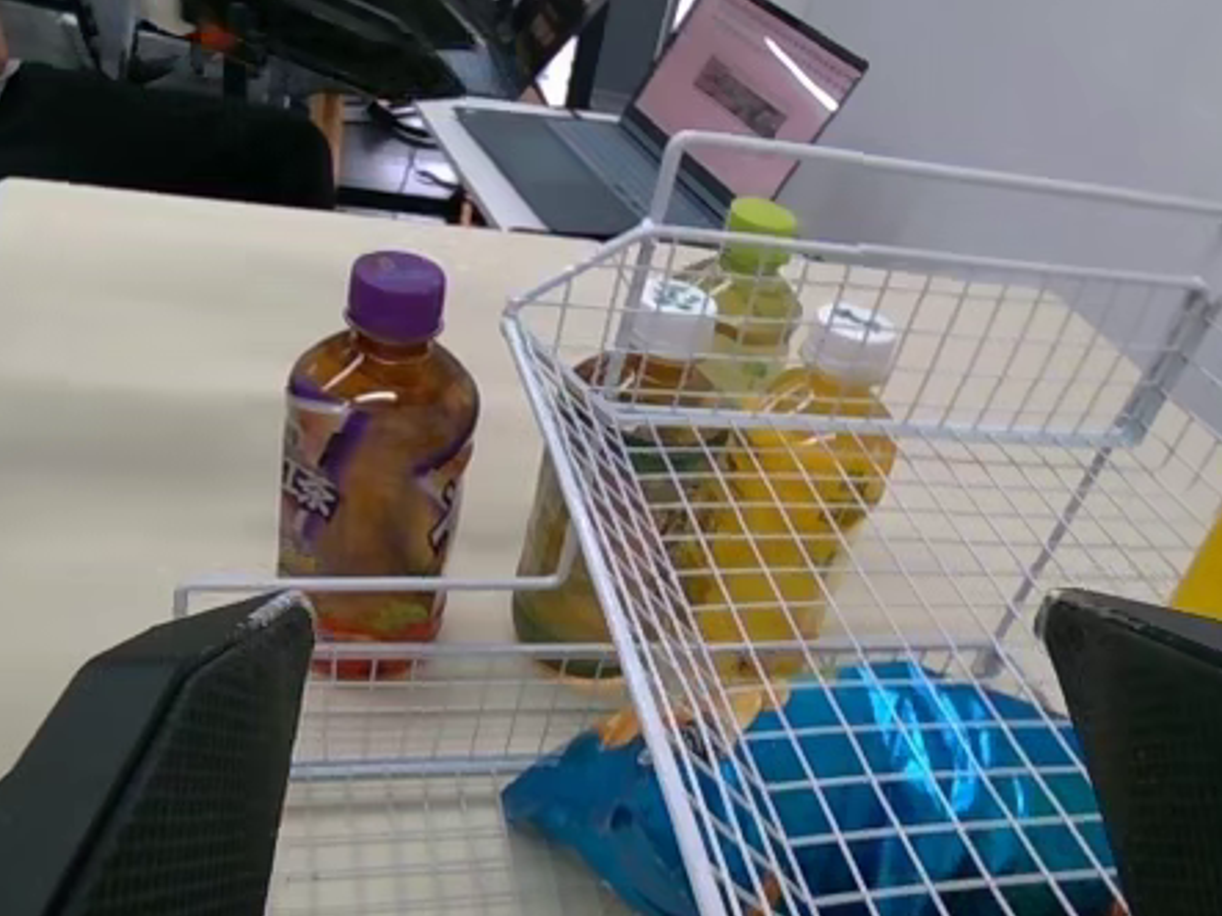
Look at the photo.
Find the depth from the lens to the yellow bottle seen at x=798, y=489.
366 millimetres
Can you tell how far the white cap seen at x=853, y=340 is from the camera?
352 millimetres
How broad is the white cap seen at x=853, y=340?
30 millimetres
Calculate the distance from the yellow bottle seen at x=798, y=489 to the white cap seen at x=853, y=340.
53 millimetres
